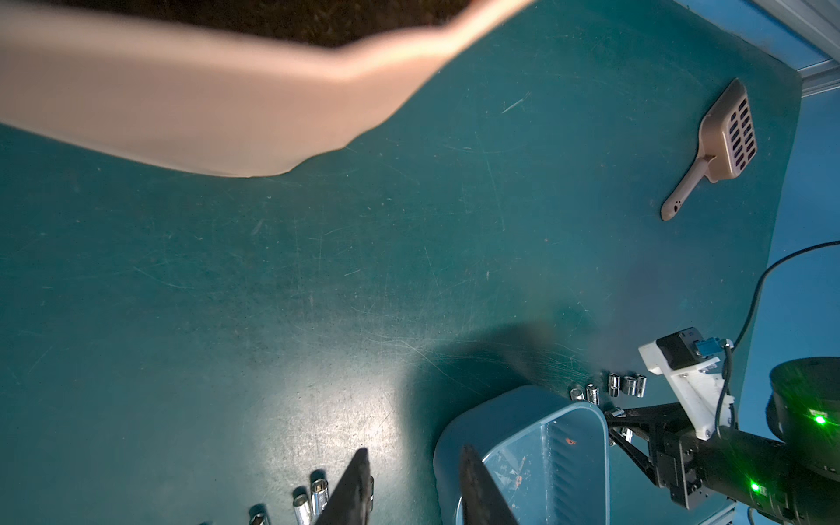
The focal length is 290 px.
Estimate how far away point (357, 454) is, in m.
0.09
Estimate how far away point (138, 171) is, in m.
0.17
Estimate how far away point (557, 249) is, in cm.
29.9
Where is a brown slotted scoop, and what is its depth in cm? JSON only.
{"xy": [726, 136], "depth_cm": 34.8}
